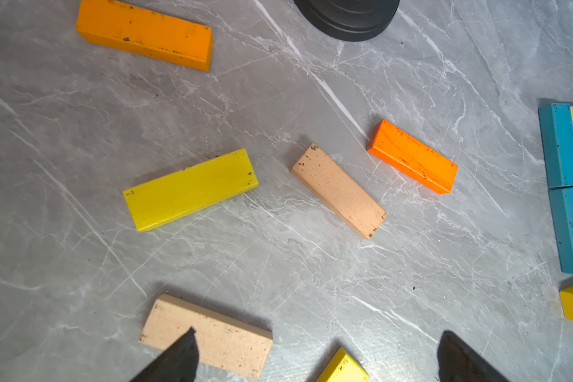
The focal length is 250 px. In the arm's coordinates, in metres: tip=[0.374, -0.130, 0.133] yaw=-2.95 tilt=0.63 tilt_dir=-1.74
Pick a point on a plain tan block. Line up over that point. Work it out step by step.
Plain tan block: pixel (233, 345)
Where the gripper would land: (285, 286)
Gap right in the picture: about -0.040 m
Gap up in the picture: about -0.036 m
Picture right, in the arm's axes = (cos(yaw), sin(yaw)) = (cos(-2.95), sin(-2.95)) = (-0.982, -0.190)
Picture up, in the arm's axes = (-sin(yaw), cos(yaw)) = (0.190, -0.982)
Move = gap right * picture right + gap up * picture up = -0.040 * (-0.982, -0.190) + (-0.036) * (0.190, -0.982) = (0.032, 0.043) m
New position = tip + move = (0.374, -0.130) + (0.032, 0.043) = (0.406, -0.087) m
Distance to move = sqrt(0.032^2 + 0.043^2) = 0.054 m
Lined up before the move (within 0.02 m)? 0.054 >= 0.02, so no
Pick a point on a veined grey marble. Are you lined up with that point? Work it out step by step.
Veined grey marble: pixel (93, 118)
Where the gripper would land: (285, 286)
Gap right in the picture: about -0.145 m
Gap up in the picture: about 0.121 m
Picture right, in the arm's axes = (cos(yaw), sin(yaw)) = (cos(-2.95), sin(-2.95)) = (-0.982, -0.190)
Picture up, in the arm's axes = (-sin(yaw), cos(yaw)) = (0.190, -0.982)
Move = gap right * picture right + gap up * picture up = -0.145 * (-0.982, -0.190) + 0.121 * (0.190, -0.982) = (0.165, -0.091) m
New position = tip + move = (0.374, -0.130) + (0.165, -0.091) = (0.539, -0.221) m
Distance to move = sqrt(0.165^2 + (-0.091)^2) = 0.188 m
Lined up (within 0.02 m)? 0.188 >= 0.02, so no
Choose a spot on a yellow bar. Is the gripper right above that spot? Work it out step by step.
Yellow bar: pixel (172, 196)
Where the gripper would land: (285, 286)
Gap right in the picture: about -0.085 m
Gap up in the picture: about 0.065 m
Picture right, in the arm's axes = (cos(yaw), sin(yaw)) = (cos(-2.95), sin(-2.95)) = (-0.982, -0.190)
Picture up, in the arm's axes = (-sin(yaw), cos(yaw)) = (0.190, -0.982)
Move = gap right * picture right + gap up * picture up = -0.085 * (-0.982, -0.190) + 0.065 * (0.190, -0.982) = (0.096, -0.048) m
New position = tip + move = (0.374, -0.130) + (0.096, -0.048) = (0.470, -0.178) m
Distance to move = sqrt(0.096^2 + (-0.048)^2) = 0.107 m
Lined up (within 0.02 m)? 0.107 >= 0.02, so no
